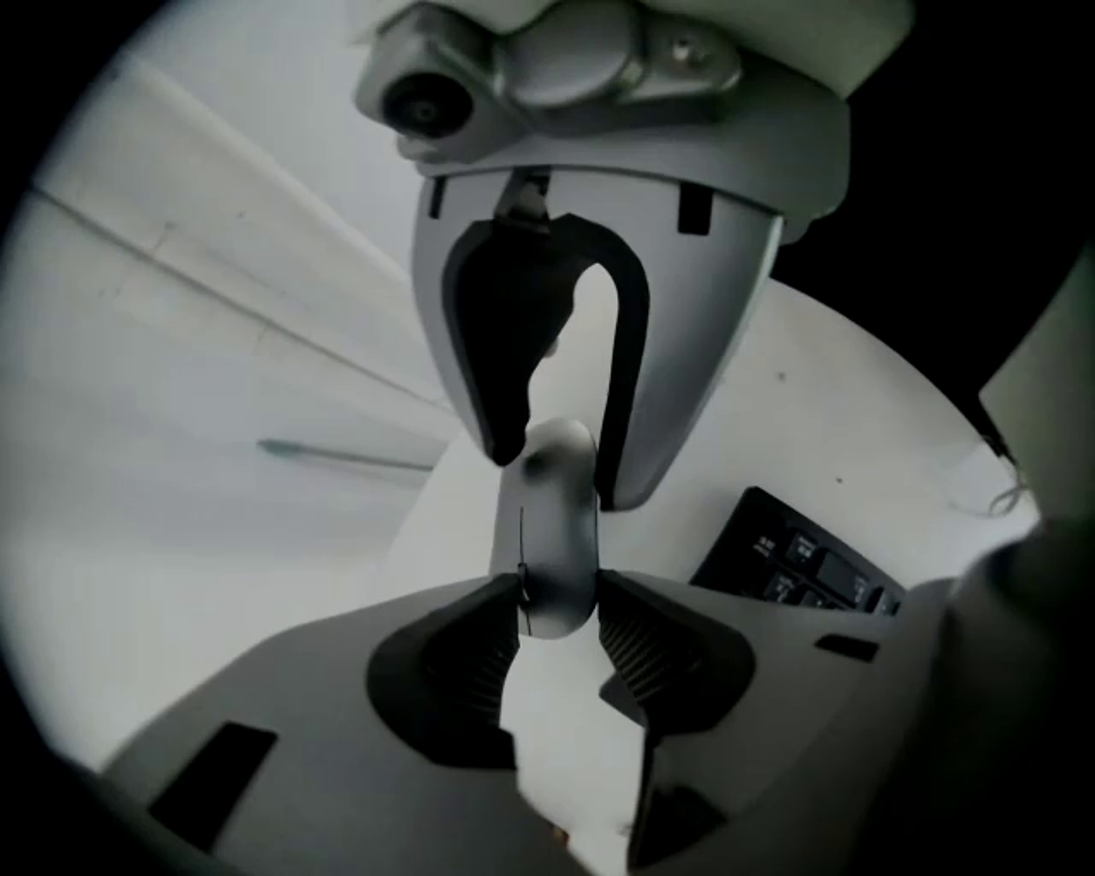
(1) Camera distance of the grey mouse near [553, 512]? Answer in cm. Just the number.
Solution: 10.7
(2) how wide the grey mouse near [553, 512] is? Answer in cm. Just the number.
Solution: 4.5
